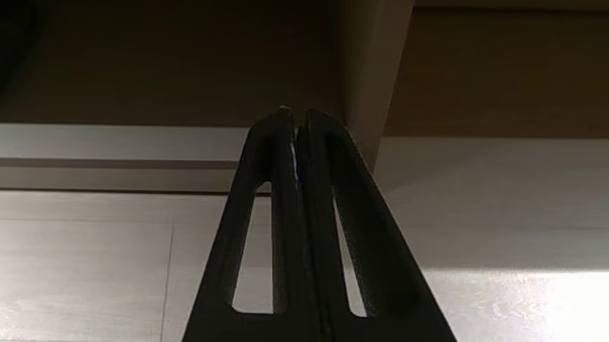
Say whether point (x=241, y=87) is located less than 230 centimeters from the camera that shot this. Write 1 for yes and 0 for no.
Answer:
1
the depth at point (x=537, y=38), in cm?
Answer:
about 132.4 centimeters
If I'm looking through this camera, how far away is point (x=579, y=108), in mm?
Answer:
about 1185 millimeters
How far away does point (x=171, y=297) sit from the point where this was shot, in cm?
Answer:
about 84.4 centimeters
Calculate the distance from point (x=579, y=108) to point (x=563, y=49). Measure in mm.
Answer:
about 177 millimeters
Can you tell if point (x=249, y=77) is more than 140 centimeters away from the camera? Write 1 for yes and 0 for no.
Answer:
0
